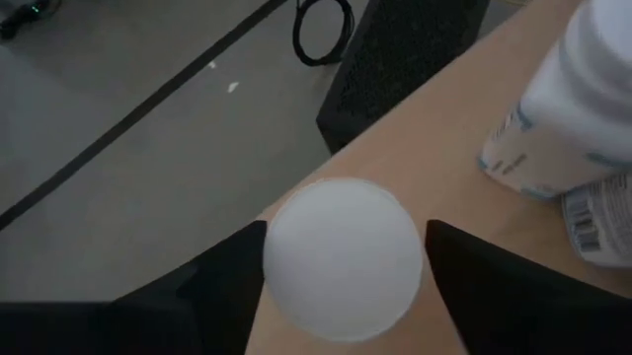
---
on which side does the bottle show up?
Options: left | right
right
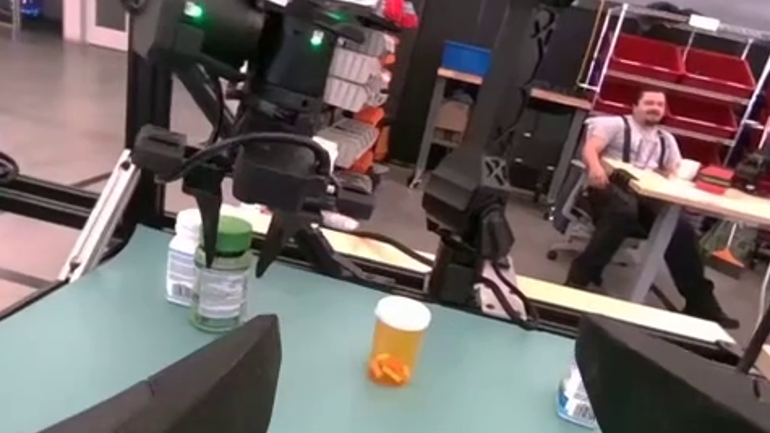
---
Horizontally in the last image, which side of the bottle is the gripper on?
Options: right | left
right
